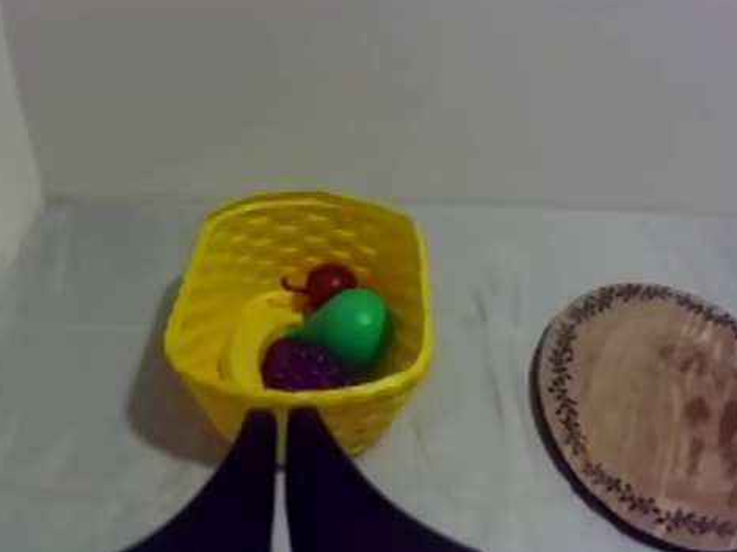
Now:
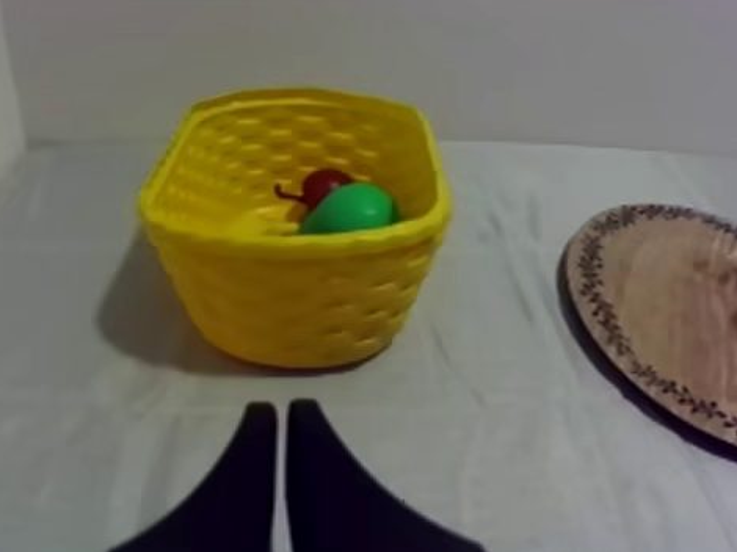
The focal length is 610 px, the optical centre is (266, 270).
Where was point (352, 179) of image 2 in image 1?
[352, 274]
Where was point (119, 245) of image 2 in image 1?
[141, 327]
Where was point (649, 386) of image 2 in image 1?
[596, 485]
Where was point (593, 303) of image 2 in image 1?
[558, 400]
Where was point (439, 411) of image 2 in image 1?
[415, 506]
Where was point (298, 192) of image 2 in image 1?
[303, 284]
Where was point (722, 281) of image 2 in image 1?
[683, 368]
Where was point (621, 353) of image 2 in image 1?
[576, 453]
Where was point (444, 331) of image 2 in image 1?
[425, 427]
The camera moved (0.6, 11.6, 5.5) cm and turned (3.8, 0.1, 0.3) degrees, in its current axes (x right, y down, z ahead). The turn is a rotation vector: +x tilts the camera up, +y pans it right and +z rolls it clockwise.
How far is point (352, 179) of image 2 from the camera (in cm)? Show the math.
Match in image 1: (352, 274)
Lens distortion: small
Without the rotation = (352, 274) rotated by (-3.8, -0.1, -0.3) degrees = (351, 314)
Shift in y = 314 - 179 = 135 px
Pixels from centre = 314 - 270 = 44 px
Depth = (focal length × move down - pixels from centre × move ahead) / shift = (610 × 11.6 - 44 × 5.5) / 135 = (7076 - 242) / 135 = 6834 / 135 = 50.6 cm
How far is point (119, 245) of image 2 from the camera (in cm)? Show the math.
Match in image 1: (141, 327)
Lens distortion: small
Without the rotation = (141, 327) rotated by (-3.8, -0.1, -0.3) degrees = (139, 369)
Shift in y = 369 - 245 = 124 px
Pixels from centre = 369 - 270 = 99 px
Depth = (focal length × move down - pixels from centre × move ahead) / shift = (610 × 11.6 - 99 × 5.5) / 124 = (7076 - 544.5) / 124 = 6531.5 / 124 = 52.7 cm
